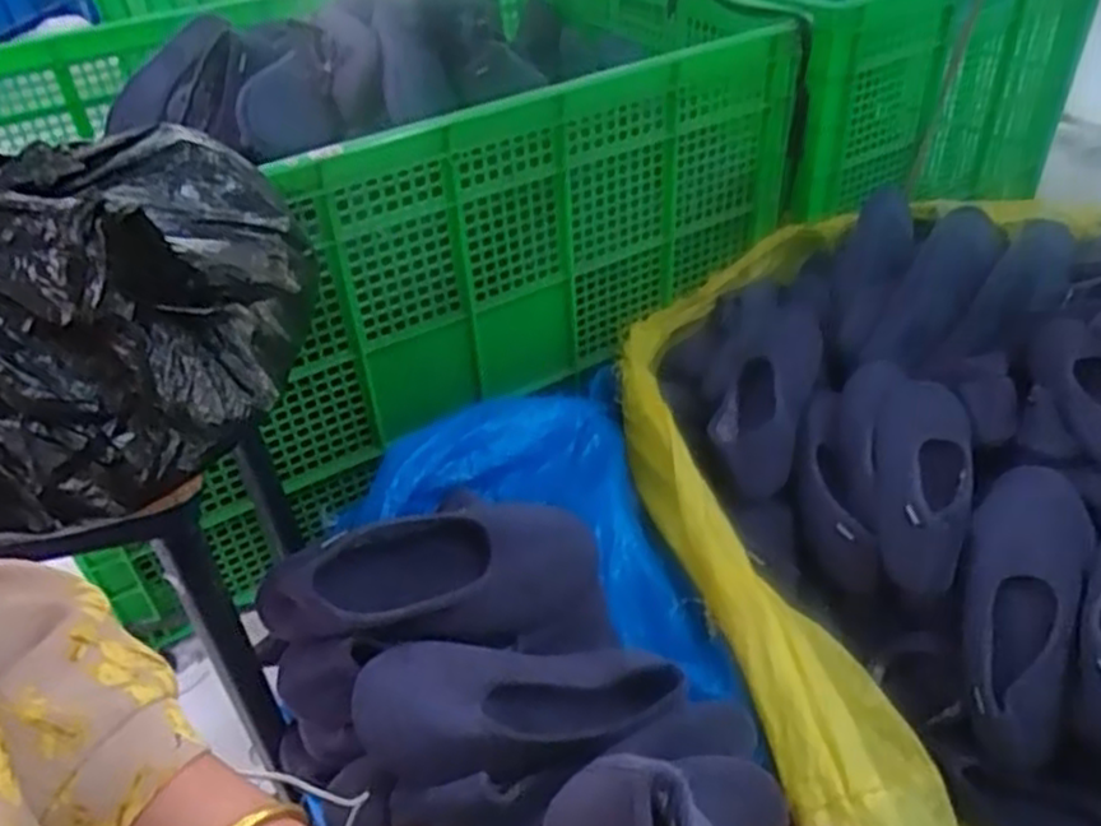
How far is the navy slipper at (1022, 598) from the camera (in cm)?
83.2
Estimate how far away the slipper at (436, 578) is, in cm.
67.6
